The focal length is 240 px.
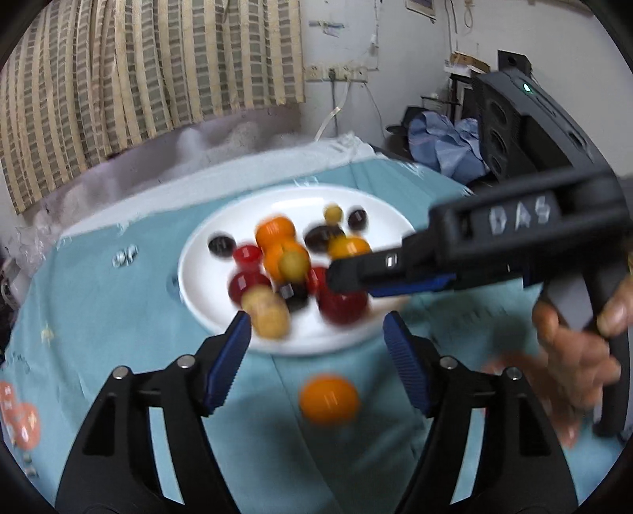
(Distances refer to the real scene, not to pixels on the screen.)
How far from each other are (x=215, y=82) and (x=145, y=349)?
0.890 metres

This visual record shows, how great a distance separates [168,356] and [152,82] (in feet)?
2.880

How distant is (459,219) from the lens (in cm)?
6.3

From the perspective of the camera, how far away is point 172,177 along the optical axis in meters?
0.878

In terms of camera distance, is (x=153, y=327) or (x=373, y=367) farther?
(x=153, y=327)

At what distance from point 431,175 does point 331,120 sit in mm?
770

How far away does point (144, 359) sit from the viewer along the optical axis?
0.558 ft

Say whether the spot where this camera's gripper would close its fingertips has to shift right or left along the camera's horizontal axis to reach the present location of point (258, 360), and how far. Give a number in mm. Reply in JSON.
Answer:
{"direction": "left", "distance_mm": 46}

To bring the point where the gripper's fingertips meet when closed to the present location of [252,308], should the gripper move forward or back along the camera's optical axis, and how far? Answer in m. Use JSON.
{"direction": "forward", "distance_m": 0.032}

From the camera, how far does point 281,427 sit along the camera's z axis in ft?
0.446

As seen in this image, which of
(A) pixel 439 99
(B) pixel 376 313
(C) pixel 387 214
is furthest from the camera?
(A) pixel 439 99

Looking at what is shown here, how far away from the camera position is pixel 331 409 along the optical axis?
122mm

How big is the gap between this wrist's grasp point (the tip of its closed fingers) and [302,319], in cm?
7.9

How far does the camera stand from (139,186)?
81.3 cm

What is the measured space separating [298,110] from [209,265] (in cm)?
97.3

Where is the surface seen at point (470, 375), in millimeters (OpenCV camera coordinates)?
(51, 41, 60)

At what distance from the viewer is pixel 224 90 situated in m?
0.734

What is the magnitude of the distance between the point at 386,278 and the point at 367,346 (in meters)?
0.108

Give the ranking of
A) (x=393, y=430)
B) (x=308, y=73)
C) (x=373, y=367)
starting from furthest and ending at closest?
(x=308, y=73) → (x=373, y=367) → (x=393, y=430)

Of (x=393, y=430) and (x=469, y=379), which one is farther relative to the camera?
(x=393, y=430)

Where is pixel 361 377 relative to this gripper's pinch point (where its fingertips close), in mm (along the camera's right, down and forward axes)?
(35, 61, 34)

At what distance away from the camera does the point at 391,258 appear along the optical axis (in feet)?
0.319

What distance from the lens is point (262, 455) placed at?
0.389 ft

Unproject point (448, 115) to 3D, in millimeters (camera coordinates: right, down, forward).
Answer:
(814, -837, 1167)

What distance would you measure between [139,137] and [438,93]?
1592 mm

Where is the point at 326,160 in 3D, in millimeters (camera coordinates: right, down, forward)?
(22, -191, 488)
